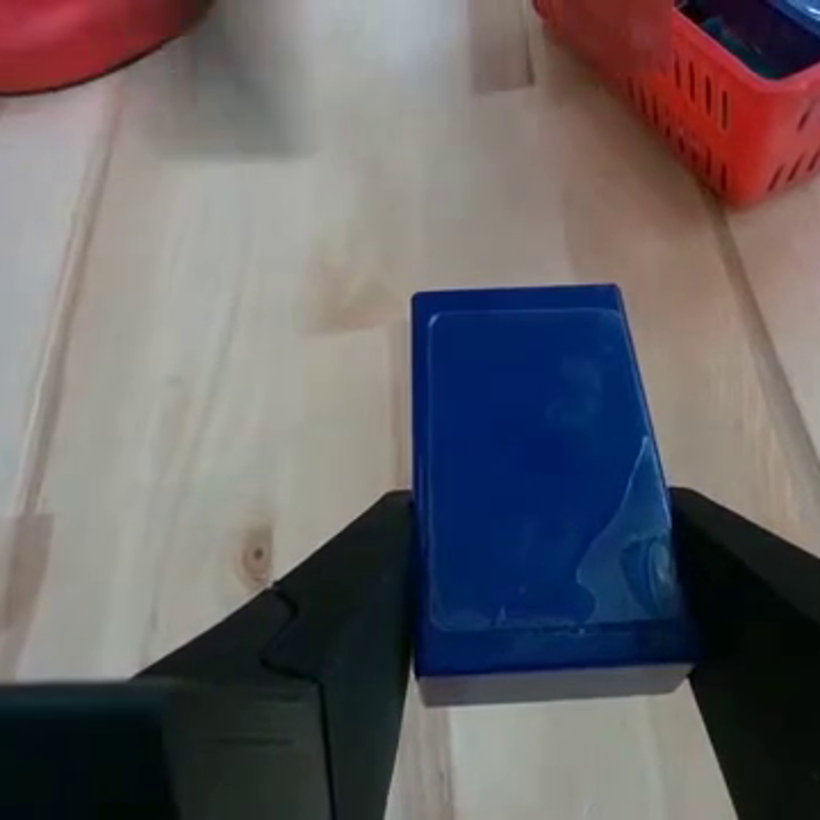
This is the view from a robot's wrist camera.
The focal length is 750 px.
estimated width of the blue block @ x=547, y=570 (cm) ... 3
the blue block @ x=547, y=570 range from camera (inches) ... 4
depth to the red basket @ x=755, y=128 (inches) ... 8
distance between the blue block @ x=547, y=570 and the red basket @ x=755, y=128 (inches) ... 6
